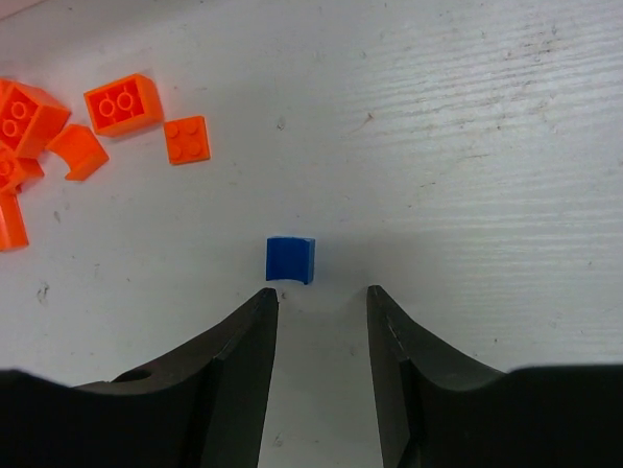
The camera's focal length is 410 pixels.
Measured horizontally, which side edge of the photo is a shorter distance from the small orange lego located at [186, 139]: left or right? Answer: Left.
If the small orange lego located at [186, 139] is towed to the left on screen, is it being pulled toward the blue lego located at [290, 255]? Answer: No.
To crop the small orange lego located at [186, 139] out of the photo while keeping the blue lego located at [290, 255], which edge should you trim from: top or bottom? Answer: Top.
